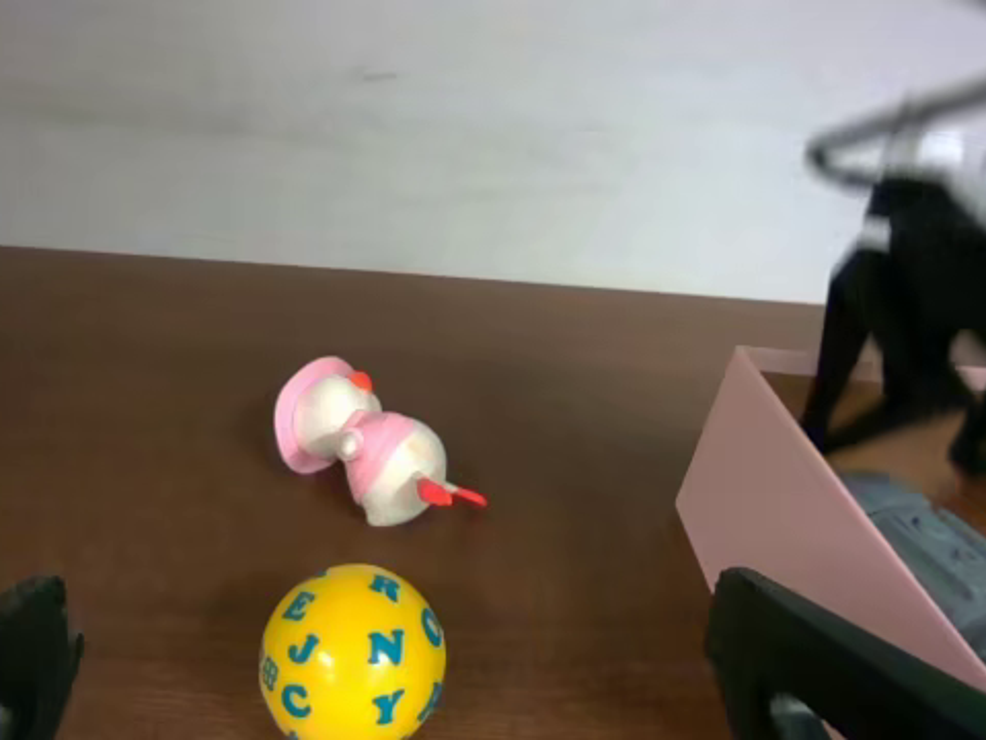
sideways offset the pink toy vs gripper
left: 3.3 cm
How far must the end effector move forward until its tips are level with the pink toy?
23.1 cm
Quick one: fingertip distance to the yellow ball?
14.1 cm
